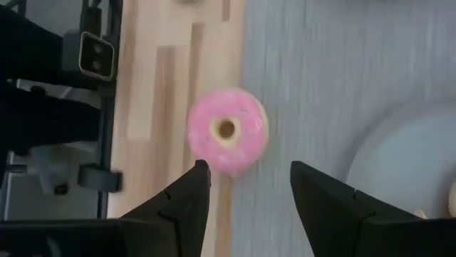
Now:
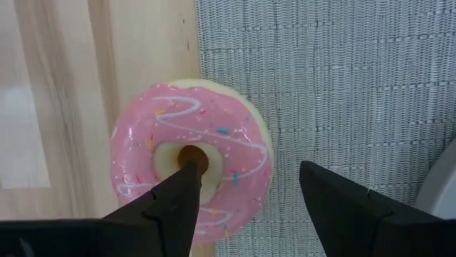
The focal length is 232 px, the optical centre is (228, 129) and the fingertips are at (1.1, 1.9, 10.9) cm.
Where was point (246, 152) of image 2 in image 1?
[252, 121]
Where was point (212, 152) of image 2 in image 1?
[236, 121]
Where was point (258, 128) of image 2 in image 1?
[260, 111]
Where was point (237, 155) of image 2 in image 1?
[248, 123]
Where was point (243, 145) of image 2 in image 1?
[251, 119]
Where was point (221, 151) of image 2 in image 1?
[240, 121]
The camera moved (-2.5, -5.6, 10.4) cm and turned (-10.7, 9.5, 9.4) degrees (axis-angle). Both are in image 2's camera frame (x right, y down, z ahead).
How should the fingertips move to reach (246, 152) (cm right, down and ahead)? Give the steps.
Match in image 1: (252, 121)
Lens distortion: small
Without the rotation = (252, 121) rotated by (10.7, -9.5, -9.4) degrees = (208, 76)
Shift in y = 76 - 152 = -76 px
Pixels from centre = 76 - 129 = -53 px
Depth = (focal length * move down - pixels from centre * move ahead) / shift = (232 * (-5.6) - (-53) * 10.4) / (-76) = (-1299.2 - (-551.2)) / (-76) = -748 / (-76) = 9.8 cm
Right of the camera = (x - centre x) * depth / focal length = (246 - 228) * 9.8 / 232 = 0.8 cm
Down from the camera = (y - centre y) * depth / focal length = (152 - 129) * 9.8 / 232 = 1.0 cm
Offset = (right, down, depth) - fingertips = (0.8, 1.0, 9.8) - (1.1, 1.9, 10.9) = (-0.3, -0.9, -1.1) cm
Would closing now pinch that exact spot? maybe
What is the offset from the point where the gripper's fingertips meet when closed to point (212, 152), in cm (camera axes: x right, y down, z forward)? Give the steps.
Match in image 1: (236, 121)
Lens distortion: small
Without the rotation = (236, 121) rotated by (10.7, -9.5, -9.4) degrees = (192, 79)
Shift in y = 79 - 152 = -73 px
Pixels from centre = 79 - 129 = -50 px
Depth = (focal length * move down - pixels from centre * move ahead) / shift = (232 * (-5.6) - (-50) * 10.4) / (-73) = (-1299.2 - (-520)) / (-73) = -779.2 / (-73) = 10.7 cm
Right of the camera = (x - centre x) * depth / focal length = (212 - 228) * 10.7 / 232 = -0.7 cm
Down from the camera = (y - centre y) * depth / focal length = (152 - 129) * 10.7 / 232 = 1.1 cm
Offset = (right, down, depth) - fingertips = (-0.7, 1.1, 10.7) - (1.1, 1.9, 10.9) = (-1.8, -0.8, -0.2) cm
Would closing now pinch that exact spot? yes
